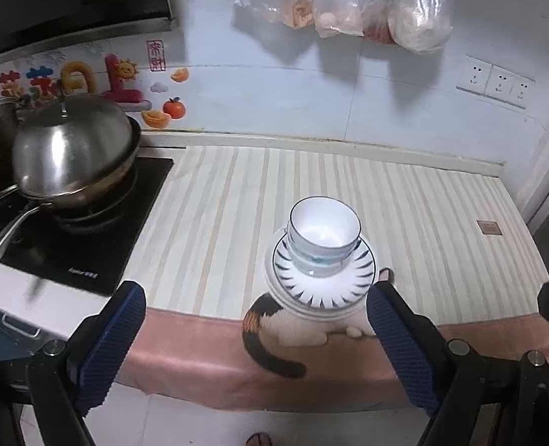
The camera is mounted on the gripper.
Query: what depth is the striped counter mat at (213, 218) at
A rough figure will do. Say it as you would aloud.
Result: Sixty-four centimetres.
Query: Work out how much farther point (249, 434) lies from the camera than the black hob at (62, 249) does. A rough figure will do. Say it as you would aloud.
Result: Forty-one centimetres.
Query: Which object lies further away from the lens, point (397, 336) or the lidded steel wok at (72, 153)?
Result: The lidded steel wok at (72, 153).
